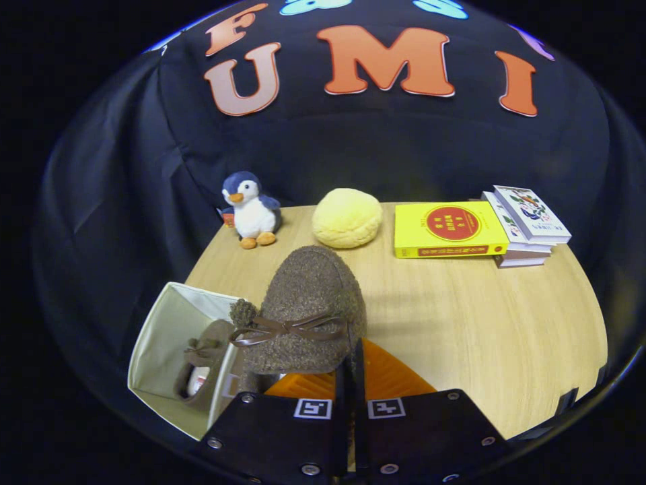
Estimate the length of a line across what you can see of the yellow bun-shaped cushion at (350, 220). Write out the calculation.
True size ≈ 15.1 cm
Edge pixels: (316, 209), (378, 229)
Size in the image = √((378 - 316)² + (229 - 209)²) = 65 px
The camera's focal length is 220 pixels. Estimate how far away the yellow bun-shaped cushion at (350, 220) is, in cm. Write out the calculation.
Depth = focal length · true size / size in the image = 220 · 15.1 / 65 = 51.1 cm
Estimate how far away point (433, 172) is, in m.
0.603
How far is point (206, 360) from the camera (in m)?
0.266
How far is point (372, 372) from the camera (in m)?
0.096
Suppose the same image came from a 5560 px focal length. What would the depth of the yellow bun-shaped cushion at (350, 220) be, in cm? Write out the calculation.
Depth = focal length · true size / size in the image = 5560 · 15.1 / 65 = 1291.6 cm
